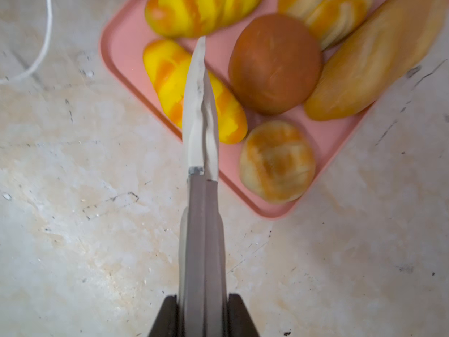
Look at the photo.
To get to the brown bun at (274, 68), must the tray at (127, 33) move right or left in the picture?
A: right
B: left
A: right
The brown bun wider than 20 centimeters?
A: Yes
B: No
B: No
